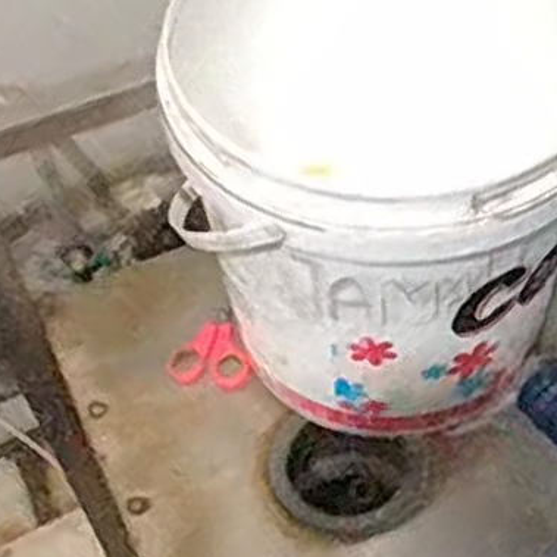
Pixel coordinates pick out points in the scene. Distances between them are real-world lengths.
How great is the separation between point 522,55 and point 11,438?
1.142 m

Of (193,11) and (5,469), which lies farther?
(5,469)

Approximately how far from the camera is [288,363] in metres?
0.810

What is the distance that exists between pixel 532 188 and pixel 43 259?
0.927 m

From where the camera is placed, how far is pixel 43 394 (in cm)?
162.6

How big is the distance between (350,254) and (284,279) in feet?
0.250

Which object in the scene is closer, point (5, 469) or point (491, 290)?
point (491, 290)

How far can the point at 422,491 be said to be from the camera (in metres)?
0.826

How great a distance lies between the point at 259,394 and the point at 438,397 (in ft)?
0.500

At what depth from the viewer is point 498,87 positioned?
0.785 m

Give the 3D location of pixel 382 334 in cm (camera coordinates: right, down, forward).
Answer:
(7.2, 3.8, 72.5)

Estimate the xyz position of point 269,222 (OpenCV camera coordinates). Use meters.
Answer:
(-0.005, -0.034, 0.651)

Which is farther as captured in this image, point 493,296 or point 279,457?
point 279,457

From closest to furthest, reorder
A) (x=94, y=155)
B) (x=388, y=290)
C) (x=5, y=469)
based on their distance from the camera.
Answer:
(x=388, y=290) < (x=94, y=155) < (x=5, y=469)

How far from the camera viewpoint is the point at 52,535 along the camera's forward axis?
61.25 inches

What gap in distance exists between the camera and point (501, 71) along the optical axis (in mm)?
780

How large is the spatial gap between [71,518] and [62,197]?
0.483 metres

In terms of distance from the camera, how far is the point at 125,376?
925 millimetres

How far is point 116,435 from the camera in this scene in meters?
0.887

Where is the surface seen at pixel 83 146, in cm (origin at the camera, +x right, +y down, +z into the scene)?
(-24.1, -16.4, 136.5)

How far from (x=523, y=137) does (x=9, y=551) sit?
1089mm

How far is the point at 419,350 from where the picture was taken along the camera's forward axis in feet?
2.450

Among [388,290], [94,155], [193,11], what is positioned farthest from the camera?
[94,155]
